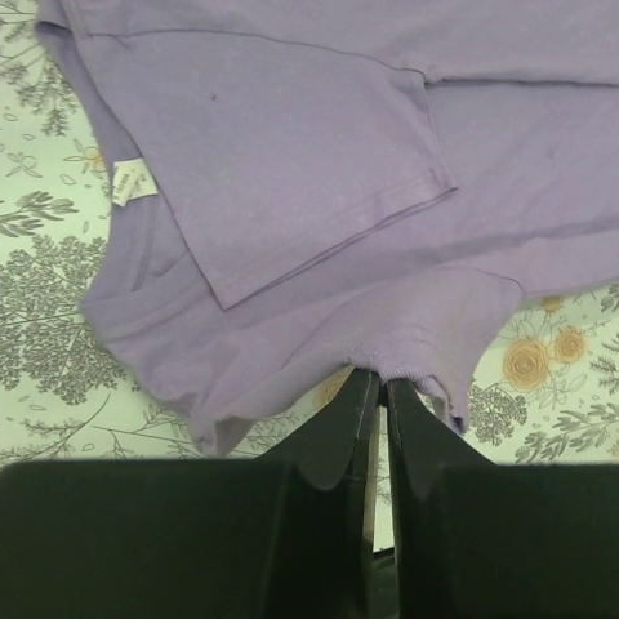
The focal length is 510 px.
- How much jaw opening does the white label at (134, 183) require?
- It's about 0.024 m across.
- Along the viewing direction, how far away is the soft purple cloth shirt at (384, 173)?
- That's 0.369 m.
